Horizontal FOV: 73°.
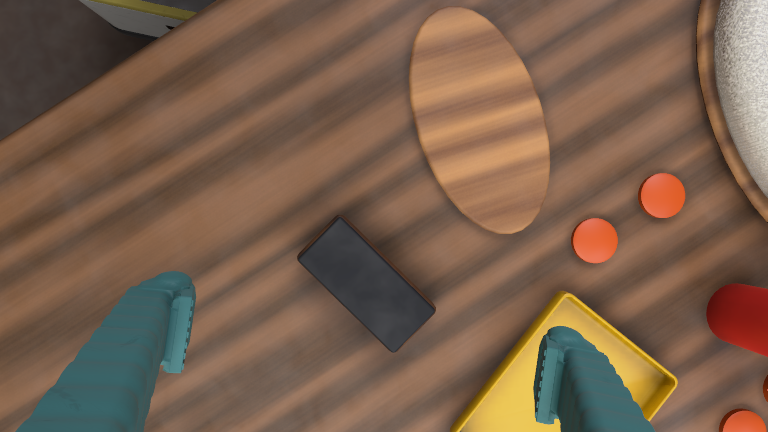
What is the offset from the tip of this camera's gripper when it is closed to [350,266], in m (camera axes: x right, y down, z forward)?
(-0.020, -0.024, 0.177)

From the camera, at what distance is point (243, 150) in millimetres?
503

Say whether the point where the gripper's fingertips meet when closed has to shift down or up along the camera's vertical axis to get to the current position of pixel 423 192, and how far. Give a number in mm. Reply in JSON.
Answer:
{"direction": "up", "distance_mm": 93}

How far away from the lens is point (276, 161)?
0.50 meters

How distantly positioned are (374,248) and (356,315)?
0.207 ft

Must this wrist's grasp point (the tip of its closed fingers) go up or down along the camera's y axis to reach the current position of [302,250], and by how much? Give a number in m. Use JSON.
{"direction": "up", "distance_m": 0.038}

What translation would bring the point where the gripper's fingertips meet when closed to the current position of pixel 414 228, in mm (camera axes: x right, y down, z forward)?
(40, -58, 213)

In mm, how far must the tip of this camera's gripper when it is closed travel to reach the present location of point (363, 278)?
178

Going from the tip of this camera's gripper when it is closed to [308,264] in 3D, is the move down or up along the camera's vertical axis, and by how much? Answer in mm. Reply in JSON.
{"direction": "up", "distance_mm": 26}

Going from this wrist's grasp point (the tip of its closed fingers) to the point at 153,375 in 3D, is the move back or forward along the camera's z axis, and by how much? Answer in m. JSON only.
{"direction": "back", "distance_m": 0.111}

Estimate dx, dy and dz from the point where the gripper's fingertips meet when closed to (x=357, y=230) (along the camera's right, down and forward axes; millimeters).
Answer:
(-15, -57, 187)

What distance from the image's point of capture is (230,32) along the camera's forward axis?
0.50 meters

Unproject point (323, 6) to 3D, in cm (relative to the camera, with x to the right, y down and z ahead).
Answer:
(-5.9, -20.3, 50.4)

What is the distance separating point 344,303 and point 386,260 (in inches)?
2.16

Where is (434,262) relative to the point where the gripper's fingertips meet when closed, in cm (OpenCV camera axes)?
(5.9, -2.5, 21.3)

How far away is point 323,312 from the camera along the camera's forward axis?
50.5cm

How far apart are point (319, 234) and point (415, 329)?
124 millimetres

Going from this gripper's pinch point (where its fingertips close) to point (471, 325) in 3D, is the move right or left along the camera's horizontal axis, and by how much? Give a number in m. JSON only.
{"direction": "right", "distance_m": 0.096}

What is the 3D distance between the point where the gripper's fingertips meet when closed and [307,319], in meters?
0.22

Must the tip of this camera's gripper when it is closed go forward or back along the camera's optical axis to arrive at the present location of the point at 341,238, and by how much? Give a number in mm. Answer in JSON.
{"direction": "forward", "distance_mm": 177}
